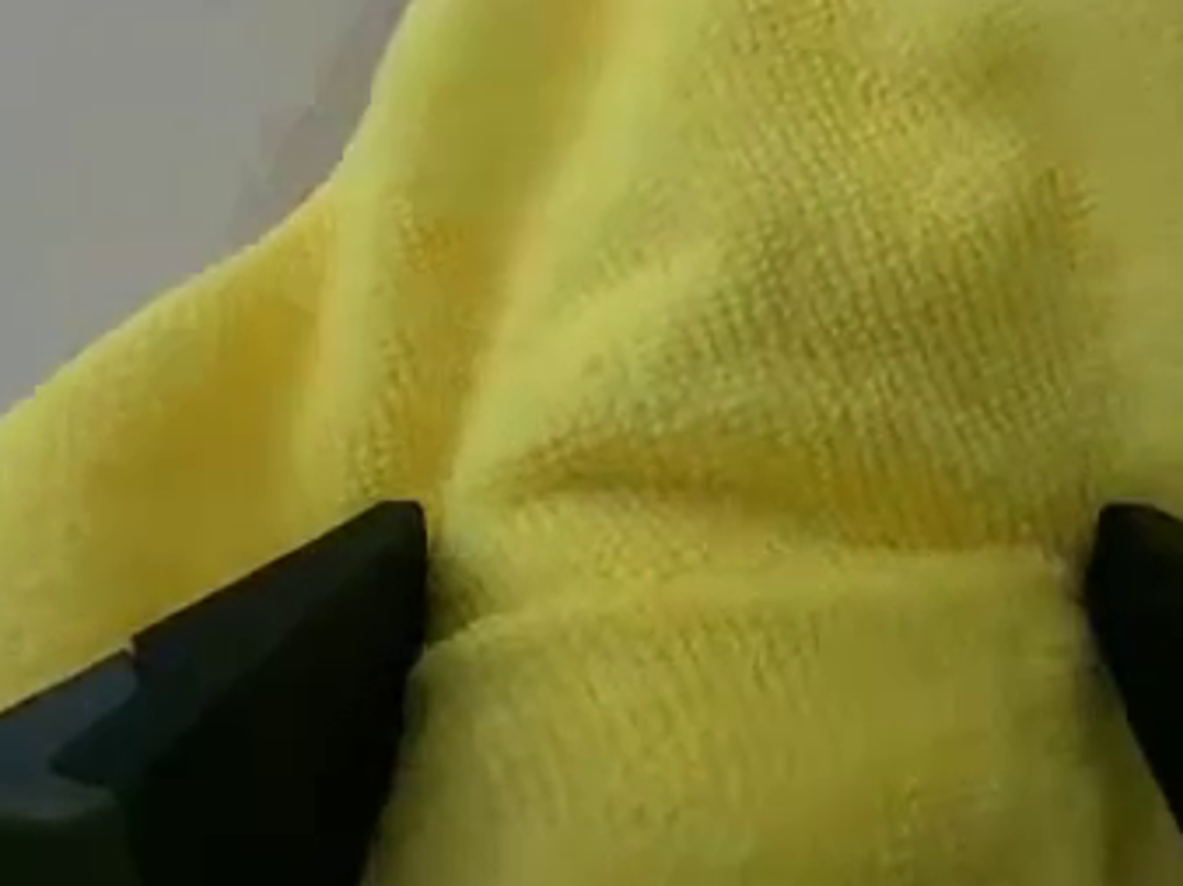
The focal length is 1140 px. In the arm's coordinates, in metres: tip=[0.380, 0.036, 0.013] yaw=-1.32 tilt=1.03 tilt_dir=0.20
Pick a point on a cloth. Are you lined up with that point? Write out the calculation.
Cloth: at (736, 604)
Where the gripper would land if lowered vertically: (765, 555)
Error right in the image ≈ -0.005 m
Error up in the image ≈ -0.011 m
Image right, in the arm's axes = (cos(yaw), sin(yaw)) = (cos(-1.32), sin(-1.32)) = (0.248, -0.969)
Image up, in the arm's axes = (-sin(yaw), cos(yaw)) = (0.969, 0.248)
Move = error right × image right + error up × image up = -0.005 × (0.248, -0.969) + (-0.011) × (0.969, 0.248) = (-0.012, 0.002) m
New position = tip + move = (0.380, 0.036) + (-0.012, 0.002) = (0.368, 0.038) m
Length of the move = √((-0.012)² + 0.002²) = 0.012 m
Lined up (within 0.02 m)? 0.012 < 0.02, so yes
